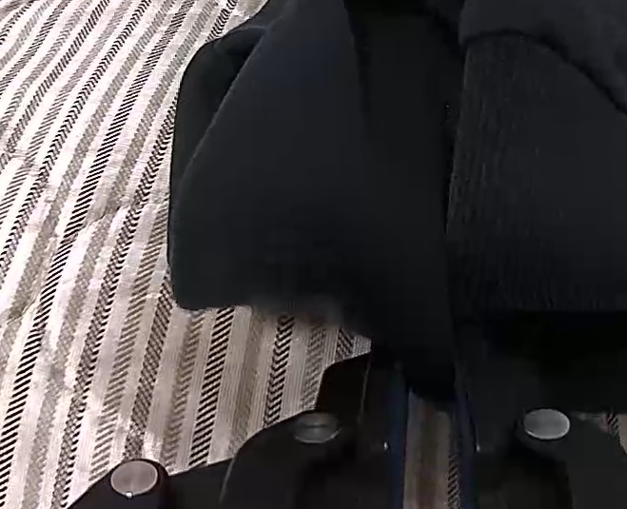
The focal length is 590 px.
Question: Depth reading at point (94, 107) (centimeters)?
Answer: 17.0 centimeters.

Question: Distance of point (122, 81) from the lens (centimeters)?
Answer: 17.6 centimeters.

Question: Guess how far point (88, 33) is from the lens. (Unit: centimeters)
Answer: 18.4 centimeters.

Question: I want to know how far point (16, 179) is from the camera. (Unit: centimeters)
Answer: 15.4 centimeters.

Question: Q: distance between point (16, 179) and point (193, 19) (centimeters)?
Answer: 8.5 centimeters.

